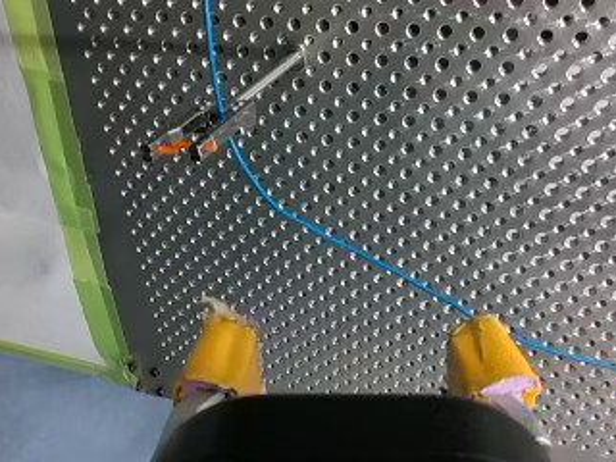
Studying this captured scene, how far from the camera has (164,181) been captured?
0.50 meters

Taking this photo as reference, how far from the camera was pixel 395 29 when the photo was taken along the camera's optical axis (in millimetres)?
371

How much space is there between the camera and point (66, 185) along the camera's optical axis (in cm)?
54.4

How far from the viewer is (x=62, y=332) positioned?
0.68 metres

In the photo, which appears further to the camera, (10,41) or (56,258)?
(56,258)

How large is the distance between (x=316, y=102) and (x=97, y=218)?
256 millimetres

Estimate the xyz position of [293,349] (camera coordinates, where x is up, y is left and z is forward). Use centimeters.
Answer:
(-11.4, 1.4, 55.8)

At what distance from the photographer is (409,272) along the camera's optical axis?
18.35 inches

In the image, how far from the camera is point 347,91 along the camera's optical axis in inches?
15.89

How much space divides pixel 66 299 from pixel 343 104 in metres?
0.40

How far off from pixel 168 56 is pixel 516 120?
0.829 feet

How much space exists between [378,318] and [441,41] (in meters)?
0.24

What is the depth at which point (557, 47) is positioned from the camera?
0.34 meters

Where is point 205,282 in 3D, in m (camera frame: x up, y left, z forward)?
(-0.048, 0.096, 0.550)

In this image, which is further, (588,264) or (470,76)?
(588,264)

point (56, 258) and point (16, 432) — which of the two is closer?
point (56, 258)

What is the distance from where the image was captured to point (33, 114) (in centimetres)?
51.3

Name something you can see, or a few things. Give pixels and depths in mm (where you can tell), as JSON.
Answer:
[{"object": "perforated table", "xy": [563, 145], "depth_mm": 371}, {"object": "thin blue cable", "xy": [339, 243]}, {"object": "slim post", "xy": [274, 76], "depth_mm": 362}]
